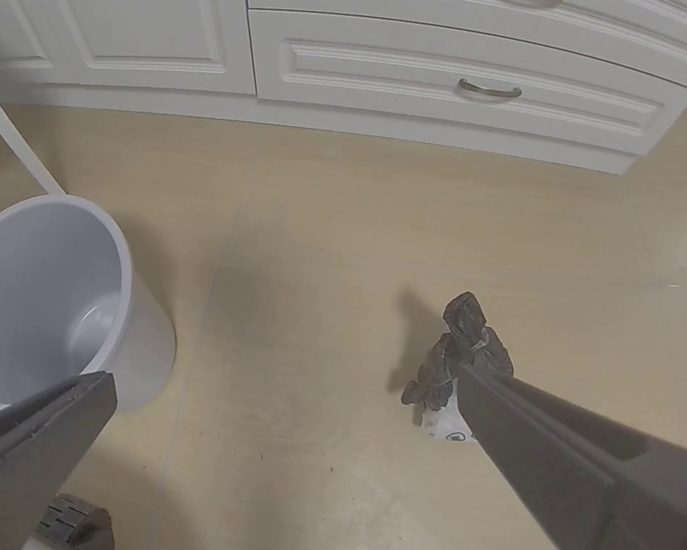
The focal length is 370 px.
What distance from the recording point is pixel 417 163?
687 millimetres

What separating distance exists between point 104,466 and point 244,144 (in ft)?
1.94

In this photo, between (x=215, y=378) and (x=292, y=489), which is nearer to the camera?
(x=292, y=489)

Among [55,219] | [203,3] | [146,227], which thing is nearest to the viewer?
[55,219]

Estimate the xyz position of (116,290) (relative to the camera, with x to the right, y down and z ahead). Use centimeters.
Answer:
(-33.2, 3.5, 49.4)

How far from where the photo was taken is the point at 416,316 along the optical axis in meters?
0.57

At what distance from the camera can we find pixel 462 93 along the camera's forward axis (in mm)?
571

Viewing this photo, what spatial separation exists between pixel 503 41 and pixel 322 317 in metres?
0.49

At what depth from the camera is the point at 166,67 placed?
551 mm

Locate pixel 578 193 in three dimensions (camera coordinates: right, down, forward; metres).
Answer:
(0.487, -0.144, 0.702)

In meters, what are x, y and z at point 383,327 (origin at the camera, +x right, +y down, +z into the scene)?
(0.058, 0.077, 0.558)

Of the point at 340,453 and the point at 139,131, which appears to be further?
the point at 139,131

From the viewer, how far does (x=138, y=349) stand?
0.34 m

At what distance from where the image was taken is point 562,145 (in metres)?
0.67

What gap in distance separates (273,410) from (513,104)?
61.2 cm

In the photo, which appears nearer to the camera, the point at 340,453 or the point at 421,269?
the point at 340,453

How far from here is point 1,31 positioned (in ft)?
1.43

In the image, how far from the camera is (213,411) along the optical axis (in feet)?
1.58

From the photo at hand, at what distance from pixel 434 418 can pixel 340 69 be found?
20.82 inches

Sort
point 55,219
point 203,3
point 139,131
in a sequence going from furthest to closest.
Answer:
point 139,131 > point 203,3 > point 55,219

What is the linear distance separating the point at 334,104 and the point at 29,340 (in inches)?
24.15

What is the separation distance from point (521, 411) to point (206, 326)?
1.672ft

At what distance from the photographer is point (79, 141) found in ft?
2.07
